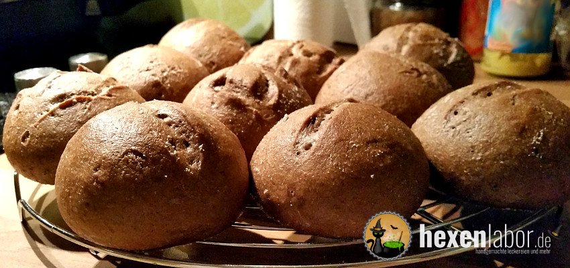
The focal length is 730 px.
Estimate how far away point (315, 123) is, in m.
0.376
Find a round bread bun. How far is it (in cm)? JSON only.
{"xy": [151, 177], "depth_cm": 34.4}
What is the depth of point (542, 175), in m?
0.373
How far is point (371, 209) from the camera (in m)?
0.353
